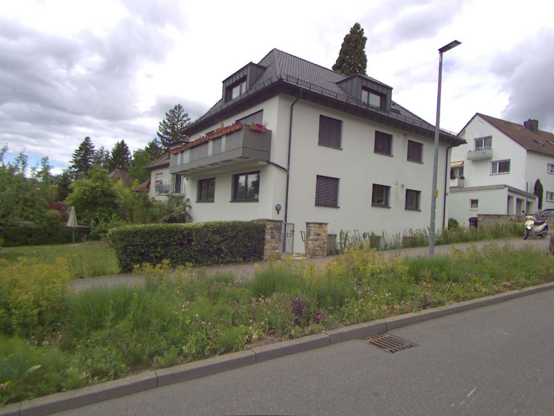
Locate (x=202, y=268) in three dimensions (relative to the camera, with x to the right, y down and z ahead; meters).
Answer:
(-1.93, 1.50, 8.69)

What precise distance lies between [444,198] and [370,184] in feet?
23.4

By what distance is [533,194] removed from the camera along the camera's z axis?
100 feet

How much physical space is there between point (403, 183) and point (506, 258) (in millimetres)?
13473

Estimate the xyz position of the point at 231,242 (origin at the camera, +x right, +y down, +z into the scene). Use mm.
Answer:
(-1360, 979, 10053)

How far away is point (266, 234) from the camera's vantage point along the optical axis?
10667 millimetres

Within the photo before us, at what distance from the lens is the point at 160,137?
76536mm

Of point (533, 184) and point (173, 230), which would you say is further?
point (533, 184)

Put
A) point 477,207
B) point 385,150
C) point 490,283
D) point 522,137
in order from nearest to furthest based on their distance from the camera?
1. point 490,283
2. point 385,150
3. point 477,207
4. point 522,137

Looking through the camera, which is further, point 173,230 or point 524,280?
point 173,230

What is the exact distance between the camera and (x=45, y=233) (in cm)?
2017

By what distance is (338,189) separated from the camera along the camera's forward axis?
676 inches

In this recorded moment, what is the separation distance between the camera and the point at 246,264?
9492 millimetres

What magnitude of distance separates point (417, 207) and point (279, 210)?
10.3m

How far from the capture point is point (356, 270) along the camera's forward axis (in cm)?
694

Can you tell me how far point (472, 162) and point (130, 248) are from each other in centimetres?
3974

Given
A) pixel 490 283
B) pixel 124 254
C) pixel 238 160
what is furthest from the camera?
pixel 238 160

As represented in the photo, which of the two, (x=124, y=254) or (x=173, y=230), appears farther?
(x=173, y=230)

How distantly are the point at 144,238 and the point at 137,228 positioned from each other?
0.29 metres

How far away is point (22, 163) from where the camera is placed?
10.5 metres

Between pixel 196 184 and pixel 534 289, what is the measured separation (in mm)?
18654

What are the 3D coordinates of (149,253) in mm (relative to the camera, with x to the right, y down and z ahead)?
(-3377, 1154, 8869)

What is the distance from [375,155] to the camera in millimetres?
18715
